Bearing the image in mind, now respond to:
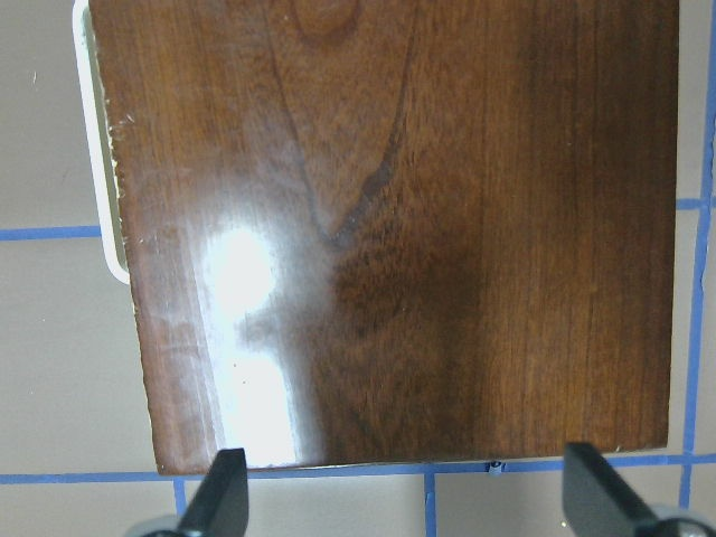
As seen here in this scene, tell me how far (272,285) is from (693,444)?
0.450 meters

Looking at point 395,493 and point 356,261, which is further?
point 395,493

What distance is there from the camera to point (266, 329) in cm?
25.1

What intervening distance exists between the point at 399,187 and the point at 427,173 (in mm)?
14

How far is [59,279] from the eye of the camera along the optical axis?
468 mm

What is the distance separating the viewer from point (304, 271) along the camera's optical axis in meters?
0.246

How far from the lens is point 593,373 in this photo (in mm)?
250

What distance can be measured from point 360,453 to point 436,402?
1.83 inches

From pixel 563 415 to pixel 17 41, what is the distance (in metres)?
0.504

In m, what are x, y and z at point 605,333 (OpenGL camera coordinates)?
(0.116, -0.030, -0.247)

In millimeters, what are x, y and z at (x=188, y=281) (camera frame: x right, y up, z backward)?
(-82, -5, -248)

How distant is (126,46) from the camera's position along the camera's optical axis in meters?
0.231

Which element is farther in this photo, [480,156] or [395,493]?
[395,493]

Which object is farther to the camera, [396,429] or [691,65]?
[691,65]

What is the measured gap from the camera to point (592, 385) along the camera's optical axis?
251mm

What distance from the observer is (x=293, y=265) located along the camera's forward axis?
246 millimetres

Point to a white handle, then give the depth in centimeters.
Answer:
[96,147], 29.5 centimeters

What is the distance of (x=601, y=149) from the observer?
0.233m
